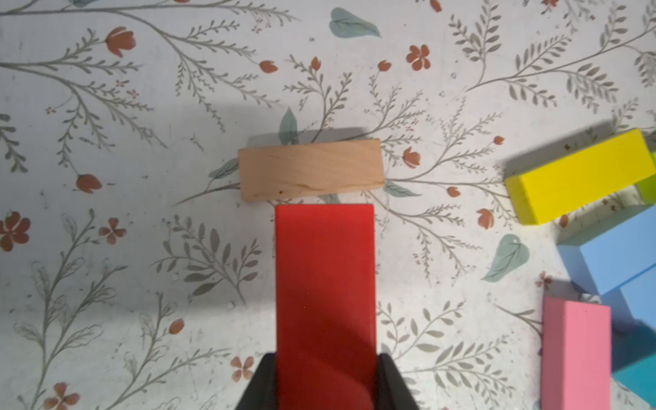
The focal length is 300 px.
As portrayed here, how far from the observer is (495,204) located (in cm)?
18.2

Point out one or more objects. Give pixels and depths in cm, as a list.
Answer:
- tan block [311, 169]: 15.4 cm
- red block [324, 316]: 8.4 cm

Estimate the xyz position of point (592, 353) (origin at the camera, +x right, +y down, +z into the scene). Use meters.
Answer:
(0.144, 0.075, 0.166)

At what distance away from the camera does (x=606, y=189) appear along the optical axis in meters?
0.179

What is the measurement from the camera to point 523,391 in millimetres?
173

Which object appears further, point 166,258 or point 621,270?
point 621,270

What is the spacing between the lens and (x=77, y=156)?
0.152 m

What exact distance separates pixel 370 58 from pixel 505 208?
118 mm

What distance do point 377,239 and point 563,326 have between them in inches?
4.33

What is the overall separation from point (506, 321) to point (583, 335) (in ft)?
0.122

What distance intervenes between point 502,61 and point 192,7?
19.3 centimetres

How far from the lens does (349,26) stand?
18.0 cm

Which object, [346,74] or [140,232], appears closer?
[140,232]

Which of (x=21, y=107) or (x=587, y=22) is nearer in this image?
(x=21, y=107)

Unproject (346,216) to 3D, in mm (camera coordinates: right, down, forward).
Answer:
(5, 3, 87)

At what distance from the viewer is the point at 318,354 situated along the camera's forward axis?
84 mm

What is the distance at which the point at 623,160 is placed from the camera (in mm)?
182

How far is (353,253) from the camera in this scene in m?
0.086
